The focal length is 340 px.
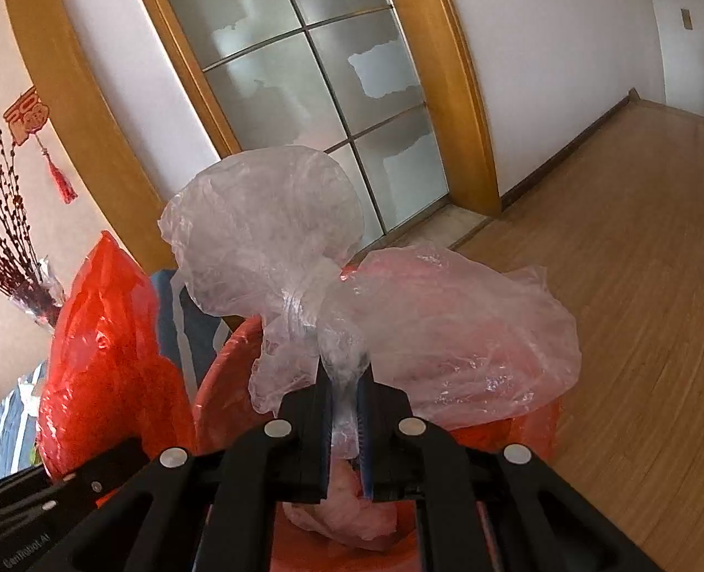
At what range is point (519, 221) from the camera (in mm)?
1437

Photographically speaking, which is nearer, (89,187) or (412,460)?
(412,460)

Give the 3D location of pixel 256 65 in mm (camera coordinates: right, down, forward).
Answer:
(-338, -782, 986)

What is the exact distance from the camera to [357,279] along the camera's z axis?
0.120 m

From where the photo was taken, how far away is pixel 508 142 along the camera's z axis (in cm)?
137.3

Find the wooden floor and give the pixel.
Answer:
(676, 304)

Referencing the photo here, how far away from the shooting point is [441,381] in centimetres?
10.7

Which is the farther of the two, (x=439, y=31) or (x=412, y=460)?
(x=439, y=31)

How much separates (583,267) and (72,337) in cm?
144.4

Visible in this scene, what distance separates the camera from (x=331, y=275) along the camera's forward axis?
0.383ft

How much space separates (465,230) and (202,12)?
1.436m

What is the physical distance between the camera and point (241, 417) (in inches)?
11.19

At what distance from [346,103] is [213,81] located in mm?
535

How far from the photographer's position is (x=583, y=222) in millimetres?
1275

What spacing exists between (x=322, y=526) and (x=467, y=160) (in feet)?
4.941

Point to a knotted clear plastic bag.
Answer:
[401,315]

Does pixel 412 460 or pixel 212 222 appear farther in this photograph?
pixel 212 222

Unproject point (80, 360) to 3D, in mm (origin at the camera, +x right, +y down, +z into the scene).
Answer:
(-134, 38, 125)

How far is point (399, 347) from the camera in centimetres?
10.7
